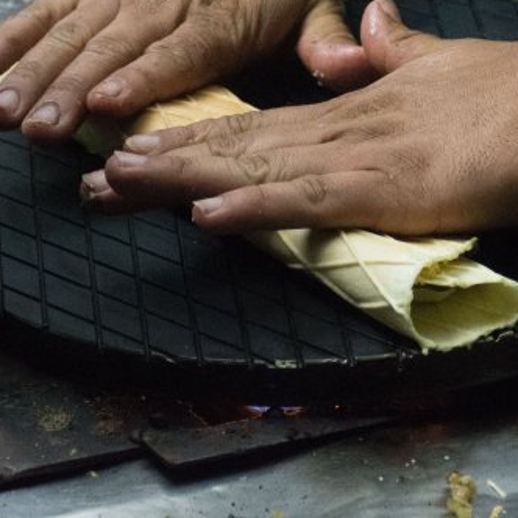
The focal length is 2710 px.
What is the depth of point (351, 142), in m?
0.984
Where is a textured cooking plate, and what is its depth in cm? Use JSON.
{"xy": [306, 326], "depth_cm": 95.4}
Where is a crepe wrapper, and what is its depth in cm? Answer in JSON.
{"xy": [362, 258], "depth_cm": 95.2}
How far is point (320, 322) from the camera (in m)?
0.958
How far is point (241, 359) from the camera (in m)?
0.934
